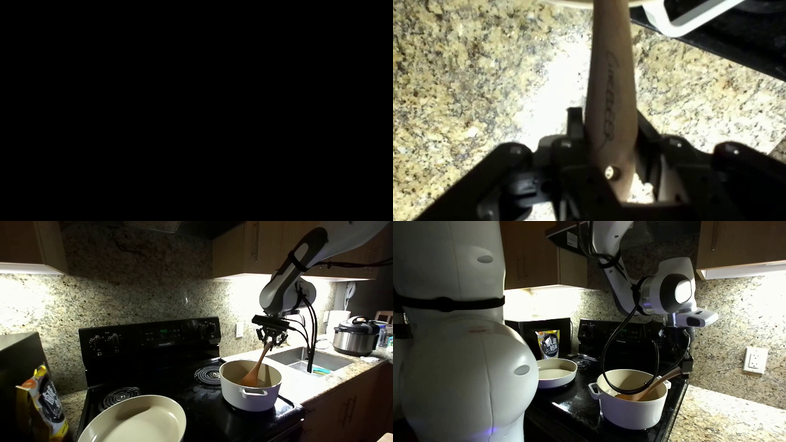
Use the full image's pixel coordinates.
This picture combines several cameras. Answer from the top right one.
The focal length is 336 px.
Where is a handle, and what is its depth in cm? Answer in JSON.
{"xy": [612, 65], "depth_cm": 14.5}
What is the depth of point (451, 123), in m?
0.429
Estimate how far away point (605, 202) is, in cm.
8.8
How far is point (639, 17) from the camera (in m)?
0.325
